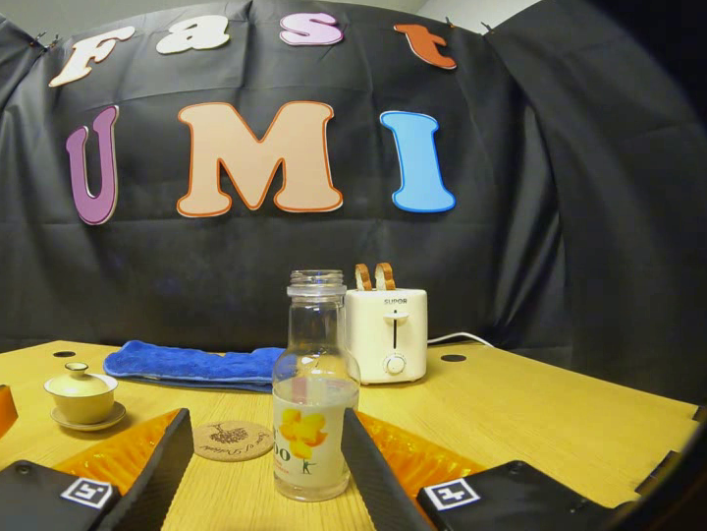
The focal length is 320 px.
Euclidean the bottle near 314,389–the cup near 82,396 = 0.263 m
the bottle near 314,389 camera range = 0.185 m
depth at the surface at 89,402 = 0.214 m
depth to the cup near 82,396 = 0.209 m
